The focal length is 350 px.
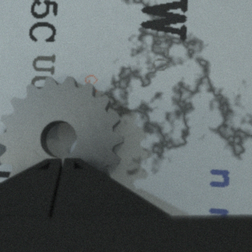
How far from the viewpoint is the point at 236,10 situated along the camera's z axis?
0.13 metres

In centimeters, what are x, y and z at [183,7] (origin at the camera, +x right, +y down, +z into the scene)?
(2.1, -4.3, 13.1)

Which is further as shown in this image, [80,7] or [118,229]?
[80,7]

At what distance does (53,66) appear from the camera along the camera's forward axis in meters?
0.13

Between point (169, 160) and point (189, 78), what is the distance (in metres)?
0.03

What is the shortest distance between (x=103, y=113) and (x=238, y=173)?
51 mm

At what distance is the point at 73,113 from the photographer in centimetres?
12.0

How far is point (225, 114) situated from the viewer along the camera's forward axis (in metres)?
0.13

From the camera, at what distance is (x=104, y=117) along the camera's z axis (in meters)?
0.12

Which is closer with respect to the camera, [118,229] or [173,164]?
[118,229]

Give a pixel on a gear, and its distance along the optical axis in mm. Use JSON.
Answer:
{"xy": [55, 112], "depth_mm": 121}

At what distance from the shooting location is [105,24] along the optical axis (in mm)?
132

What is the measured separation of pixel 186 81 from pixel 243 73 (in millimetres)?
20

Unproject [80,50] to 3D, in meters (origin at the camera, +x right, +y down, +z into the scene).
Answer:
(-0.017, -0.029, 0.131)

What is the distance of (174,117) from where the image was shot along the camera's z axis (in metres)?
0.13

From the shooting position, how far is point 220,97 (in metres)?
0.13

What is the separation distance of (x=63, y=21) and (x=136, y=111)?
0.04 meters
